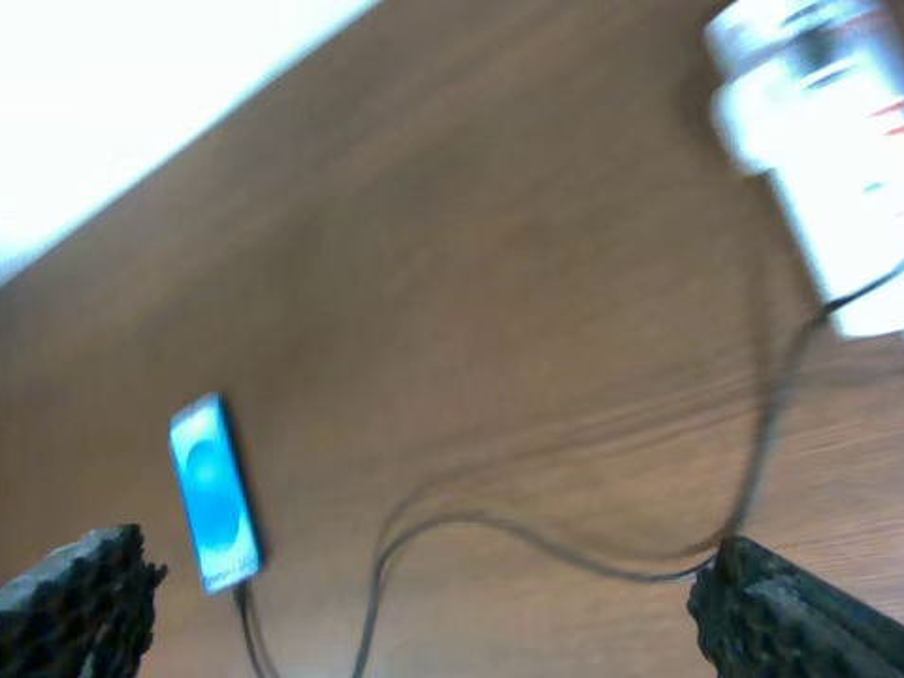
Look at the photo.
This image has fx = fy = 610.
### From the image, estimate how long the phone really is.
That's around 164 millimetres.

### The white adapter and the phone: which of them is farther from the lens?
Farther: the phone

